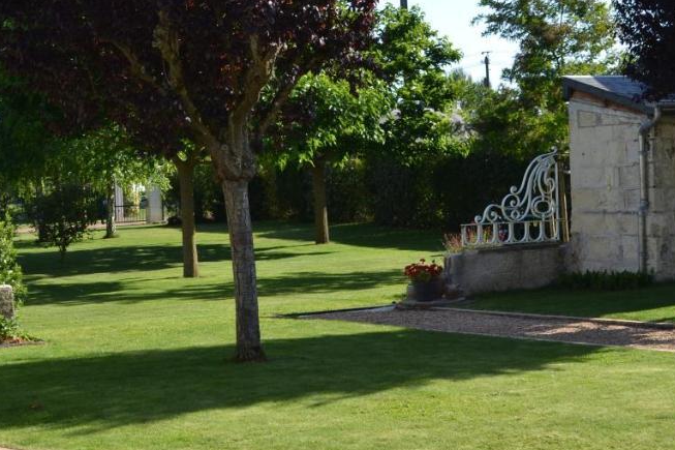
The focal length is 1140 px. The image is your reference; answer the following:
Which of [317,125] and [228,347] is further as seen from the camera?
[317,125]

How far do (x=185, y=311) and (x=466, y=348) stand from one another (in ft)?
20.2

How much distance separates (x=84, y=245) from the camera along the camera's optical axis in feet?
115

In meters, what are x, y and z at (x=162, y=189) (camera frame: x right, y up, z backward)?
(-5.92, 1.19, -38.41)

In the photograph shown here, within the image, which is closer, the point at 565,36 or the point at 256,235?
the point at 565,36

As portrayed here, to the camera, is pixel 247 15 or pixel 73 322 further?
pixel 73 322

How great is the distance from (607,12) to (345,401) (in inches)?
786

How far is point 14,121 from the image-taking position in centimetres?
2504

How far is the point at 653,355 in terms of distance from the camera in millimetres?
10615

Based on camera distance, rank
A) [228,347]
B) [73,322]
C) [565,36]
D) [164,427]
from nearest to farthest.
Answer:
[164,427] → [228,347] → [73,322] → [565,36]

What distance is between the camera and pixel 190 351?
1174cm

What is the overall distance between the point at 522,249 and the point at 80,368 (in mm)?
8146

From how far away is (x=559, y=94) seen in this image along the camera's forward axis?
84.9ft

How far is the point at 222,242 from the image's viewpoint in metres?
34.2

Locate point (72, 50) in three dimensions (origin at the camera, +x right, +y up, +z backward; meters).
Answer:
(-2.40, 1.58, -10.20)

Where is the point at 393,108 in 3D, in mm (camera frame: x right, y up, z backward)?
(1491, 3134, -30647)

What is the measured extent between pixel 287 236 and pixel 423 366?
25.1 m

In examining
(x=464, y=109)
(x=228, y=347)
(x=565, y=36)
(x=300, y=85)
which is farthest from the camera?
(x=464, y=109)

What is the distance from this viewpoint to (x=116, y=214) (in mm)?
51855

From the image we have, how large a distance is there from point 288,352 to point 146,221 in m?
39.8

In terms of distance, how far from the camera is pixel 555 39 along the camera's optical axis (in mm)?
26211

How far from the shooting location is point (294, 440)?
7.29 metres

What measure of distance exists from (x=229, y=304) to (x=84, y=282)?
6.77m
